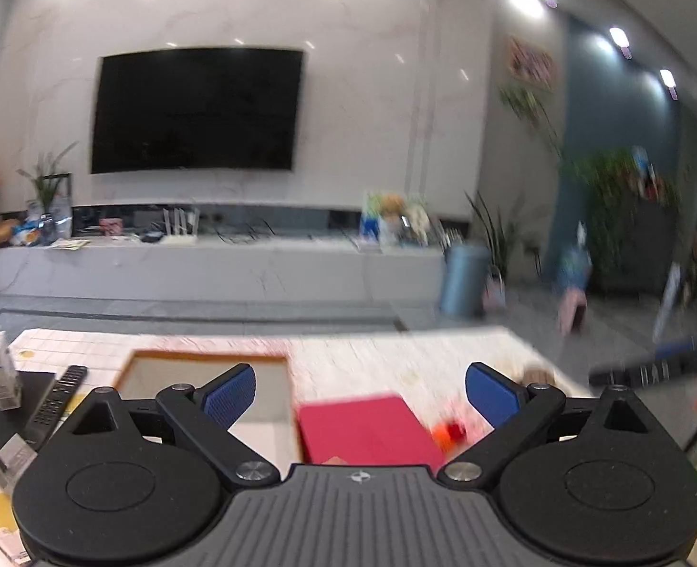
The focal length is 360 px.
straight-line distance the surface at (183,49) to the surface at (556,340) - 2.59 m
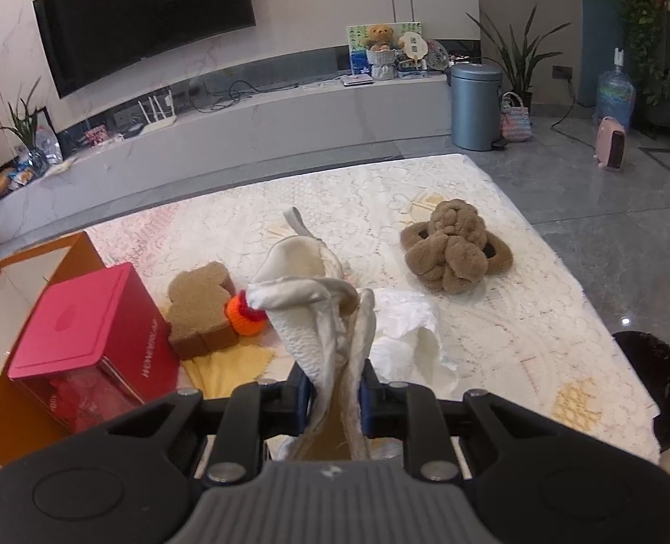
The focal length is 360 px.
straight-line distance the surface at (478,266) to the surface at (139,23) - 1.95 m
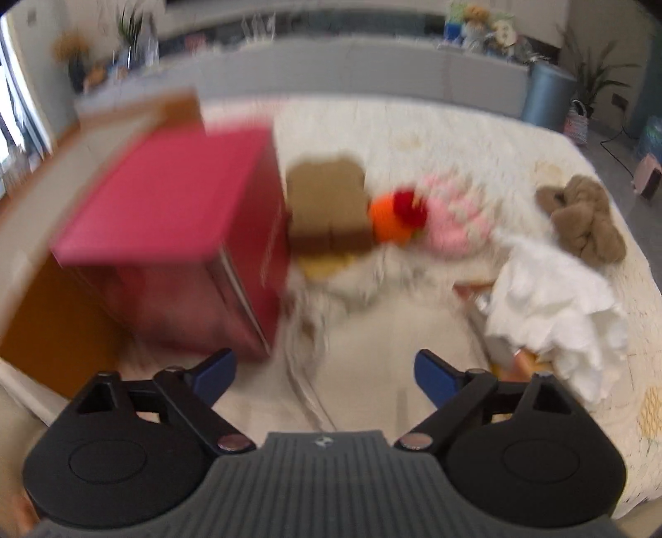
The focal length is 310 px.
straight-line distance the surface at (481,118) to the surface at (238,37) - 1.75 m
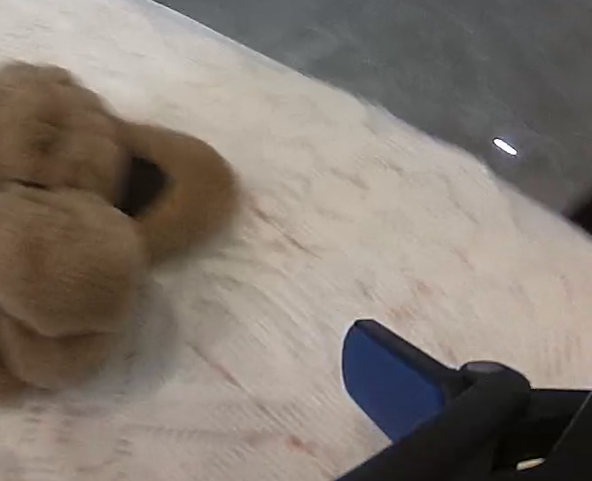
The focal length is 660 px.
straight-line distance the surface at (64,368) to the surface at (302,163) - 0.12 m
